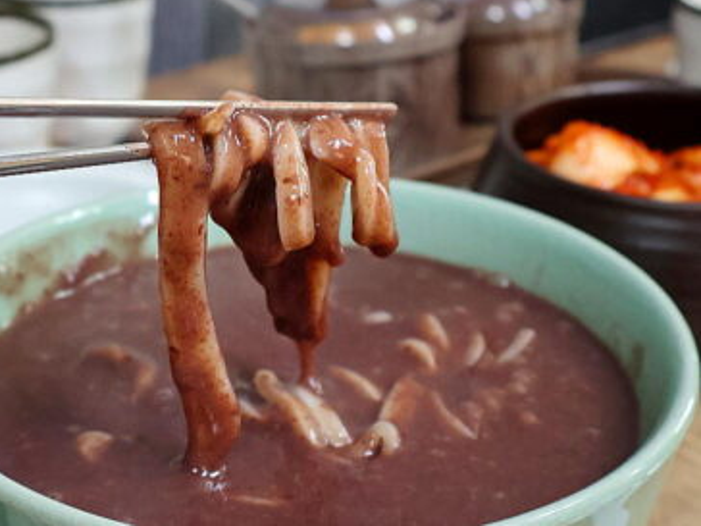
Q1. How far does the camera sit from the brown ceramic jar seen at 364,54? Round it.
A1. Approximately 77 centimeters.

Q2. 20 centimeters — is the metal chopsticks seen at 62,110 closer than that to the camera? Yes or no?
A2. no

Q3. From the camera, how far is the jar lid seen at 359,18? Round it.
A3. 77 centimeters.

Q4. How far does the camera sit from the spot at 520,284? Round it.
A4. 62 centimeters, roughly.

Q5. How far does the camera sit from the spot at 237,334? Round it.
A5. It's roughly 61 centimeters from the lens.

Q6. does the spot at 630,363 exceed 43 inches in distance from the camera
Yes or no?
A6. no

